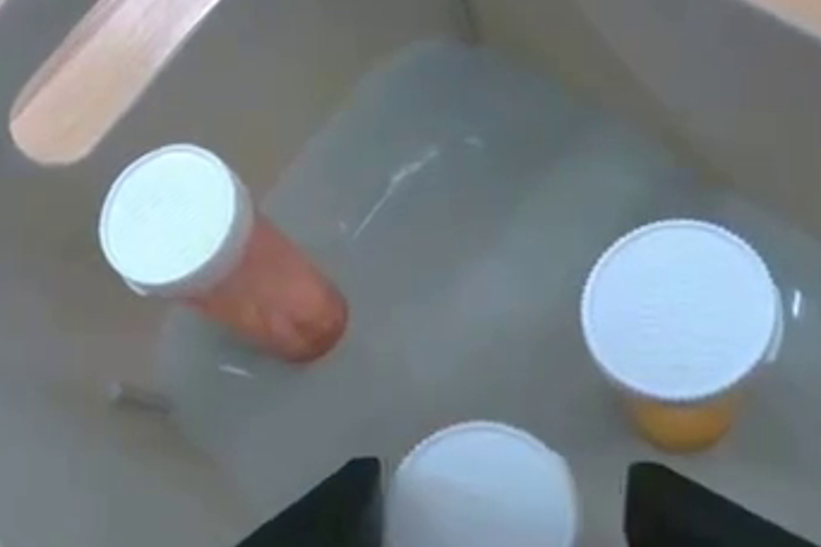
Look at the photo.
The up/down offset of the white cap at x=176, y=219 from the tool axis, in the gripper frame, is 3.2 cm up.
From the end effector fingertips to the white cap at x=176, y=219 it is 7.6 cm.
